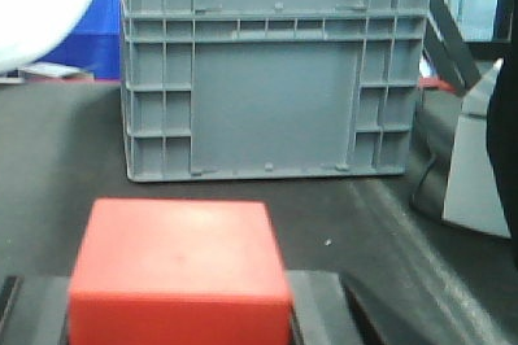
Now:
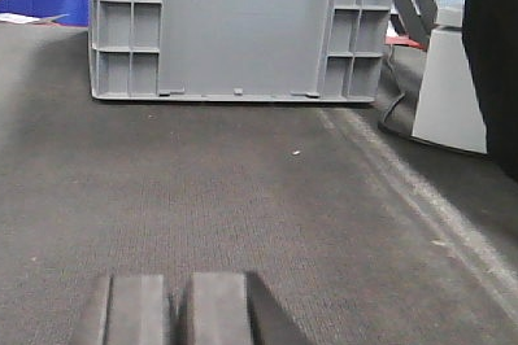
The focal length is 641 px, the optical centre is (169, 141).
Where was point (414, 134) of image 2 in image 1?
[445, 216]
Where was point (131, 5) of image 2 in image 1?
[163, 94]
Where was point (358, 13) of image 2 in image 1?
[385, 90]
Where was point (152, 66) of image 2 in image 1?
[184, 148]
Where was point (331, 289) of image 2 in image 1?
out of view
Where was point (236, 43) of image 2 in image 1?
[266, 122]
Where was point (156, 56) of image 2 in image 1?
[188, 139]
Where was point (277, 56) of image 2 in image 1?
[306, 133]
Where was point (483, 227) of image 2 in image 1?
[514, 336]
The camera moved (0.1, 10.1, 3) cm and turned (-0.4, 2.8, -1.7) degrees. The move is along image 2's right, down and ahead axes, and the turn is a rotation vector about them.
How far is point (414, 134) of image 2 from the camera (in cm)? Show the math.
Same point in image 1: (445, 216)
Lens distortion: small
Without the rotation = (445, 216) rotated by (0.4, -2.8, 1.7) degrees = (406, 218)
Shift in y = 218 - 134 = 84 px
Pixels from centre = 218 - 141 = 77 px
Depth = (focal length * move down - pixels from centre * move ahead) / shift = (641 * 10.1 - 77 * 3) / 84 = (6474.1 - 231) / 84 = 6243.1 / 84 = 74.3 cm
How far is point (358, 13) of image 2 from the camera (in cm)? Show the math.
Same point in image 1: (385, 90)
Lens distortion: small
Without the rotation = (385, 90) rotated by (0.4, -2.8, 1.7) degrees = (352, 92)
Shift in y = 92 - 13 = 79 px
Pixels from centre = 92 - 141 = -49 px
Depth = (focal length * move down - pixels from centre * move ahead) / shift = (641 * 10.1 - (-49) * 3) / 79 = (6474.1 - (-147)) / 79 = 6621.1 / 79 = 83.8 cm
